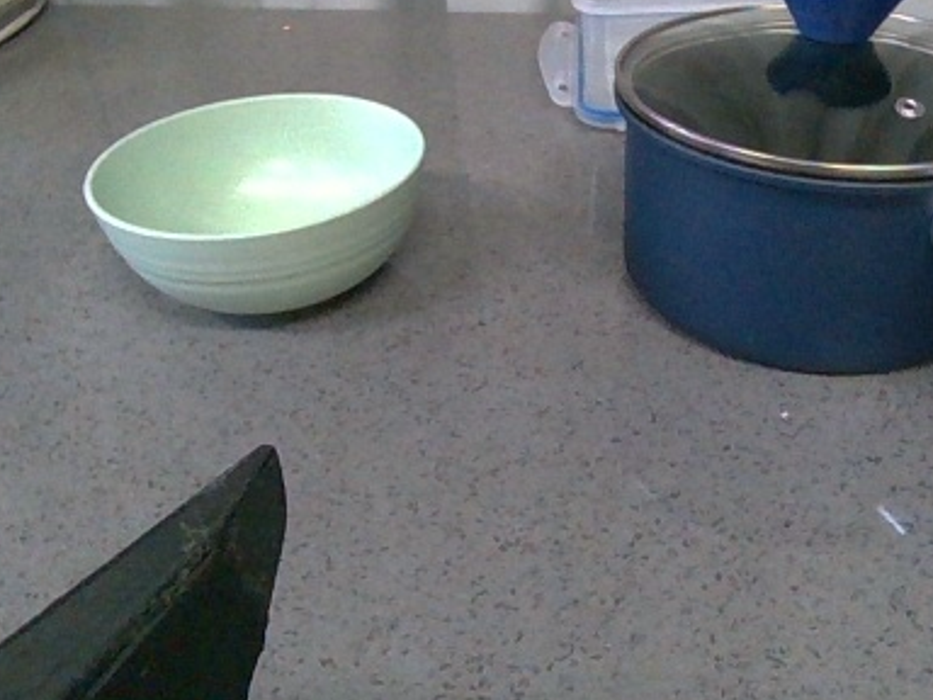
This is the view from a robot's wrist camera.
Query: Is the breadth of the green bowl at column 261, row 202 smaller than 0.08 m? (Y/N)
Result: N
